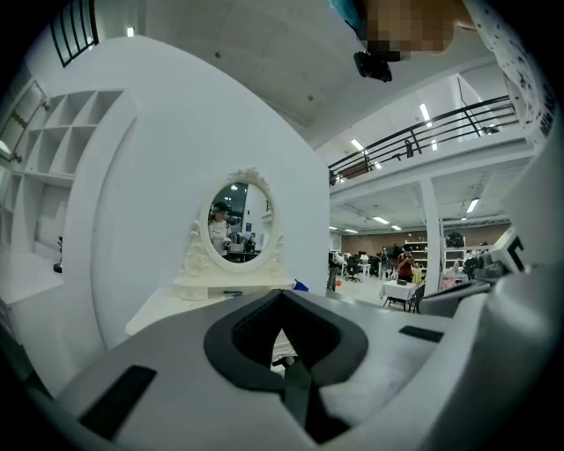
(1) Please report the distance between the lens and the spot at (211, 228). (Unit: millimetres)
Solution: roughly 763 millimetres
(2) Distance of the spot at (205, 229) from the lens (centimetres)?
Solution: roughly 72.9 centimetres
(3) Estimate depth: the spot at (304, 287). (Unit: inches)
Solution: roughly 32.8 inches
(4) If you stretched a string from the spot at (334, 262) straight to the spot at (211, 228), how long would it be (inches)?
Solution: roughly 160.1 inches
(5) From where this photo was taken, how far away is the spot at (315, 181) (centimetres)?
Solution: roughly 131.1 centimetres
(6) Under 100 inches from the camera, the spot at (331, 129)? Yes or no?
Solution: no
